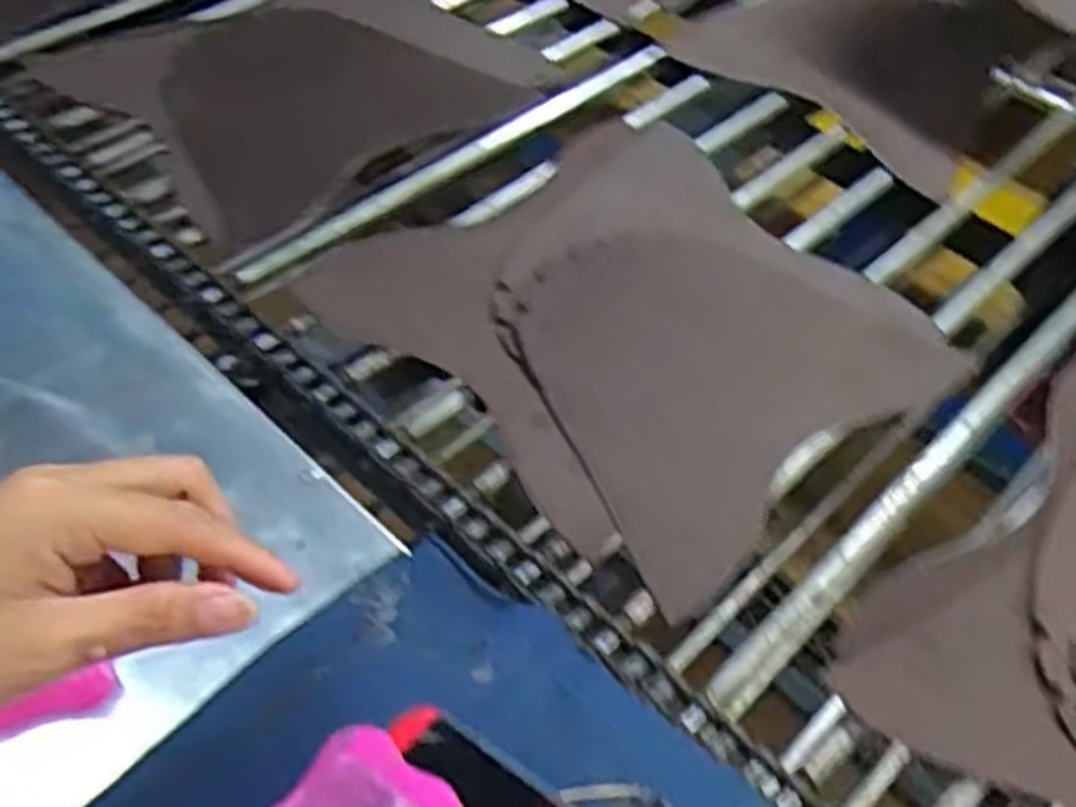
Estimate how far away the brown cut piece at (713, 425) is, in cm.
67.1
